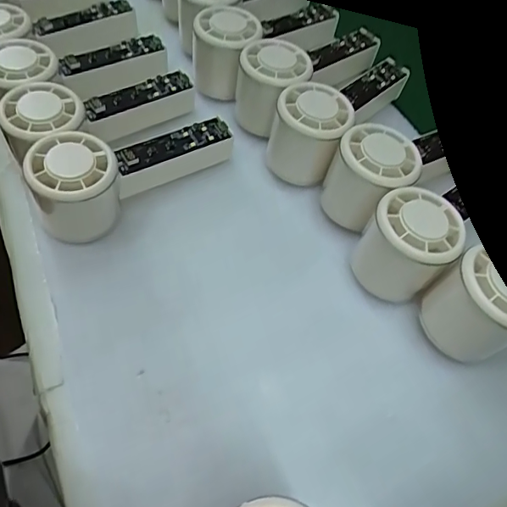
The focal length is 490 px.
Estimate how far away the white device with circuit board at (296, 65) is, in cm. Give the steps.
Edge pixels: (238, 123), (371, 32)
Physical span ≈ 13.9 cm
Span in pixels = √((371 - 238)² + (123 - 32)²) = 161 px
Distance from the camera = focal length × physical span / span in pixels = 490 × 13.9 / 161 = 42.3 cm
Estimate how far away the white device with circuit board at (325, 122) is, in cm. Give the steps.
Edge pixels: (393, 61), (284, 181)
Physical span ≈ 13.2 cm
Span in pixels = √((393 - 284)² + (181 - 61)²) = 162 px
Distance from the camera = focal length × physical span / span in pixels = 490 × 13.2 / 162 = 39.9 cm
